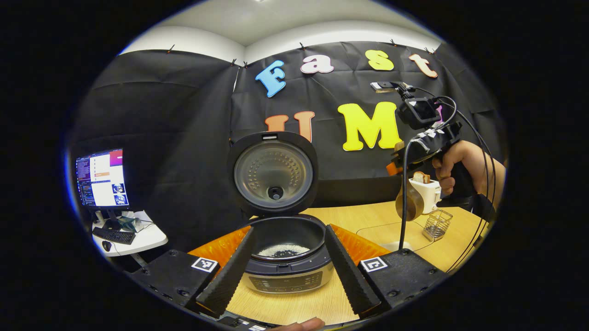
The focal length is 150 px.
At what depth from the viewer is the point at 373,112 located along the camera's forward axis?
0.644m

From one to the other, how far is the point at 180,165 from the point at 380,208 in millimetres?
1125

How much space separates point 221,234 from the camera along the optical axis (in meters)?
0.811

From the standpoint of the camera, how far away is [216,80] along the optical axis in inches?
31.33

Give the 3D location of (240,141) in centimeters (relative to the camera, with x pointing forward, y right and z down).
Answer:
(29.8, -11.5, -6.1)

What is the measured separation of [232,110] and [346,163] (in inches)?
34.95

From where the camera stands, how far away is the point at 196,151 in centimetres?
74.1

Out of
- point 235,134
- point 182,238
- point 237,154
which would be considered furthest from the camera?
point 235,134

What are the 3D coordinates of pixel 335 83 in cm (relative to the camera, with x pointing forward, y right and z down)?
(70.1, 24.4, -55.1)

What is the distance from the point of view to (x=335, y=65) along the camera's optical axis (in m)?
0.681

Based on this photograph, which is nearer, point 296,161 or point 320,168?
point 296,161

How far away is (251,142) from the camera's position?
303 millimetres

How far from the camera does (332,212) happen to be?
712 mm

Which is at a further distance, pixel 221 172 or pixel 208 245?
pixel 221 172

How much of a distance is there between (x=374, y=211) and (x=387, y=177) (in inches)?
8.83

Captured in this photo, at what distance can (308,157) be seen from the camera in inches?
13.17

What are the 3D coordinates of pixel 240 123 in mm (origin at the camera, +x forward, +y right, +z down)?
(918, -360, -331)

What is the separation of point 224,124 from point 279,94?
1.463 ft

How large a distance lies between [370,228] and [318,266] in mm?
416

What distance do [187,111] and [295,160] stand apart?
2.705 feet

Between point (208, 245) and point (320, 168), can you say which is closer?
point (208, 245)

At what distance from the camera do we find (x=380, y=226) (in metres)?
0.460

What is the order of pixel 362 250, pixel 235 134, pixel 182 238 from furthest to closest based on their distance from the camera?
1. pixel 235 134
2. pixel 182 238
3. pixel 362 250
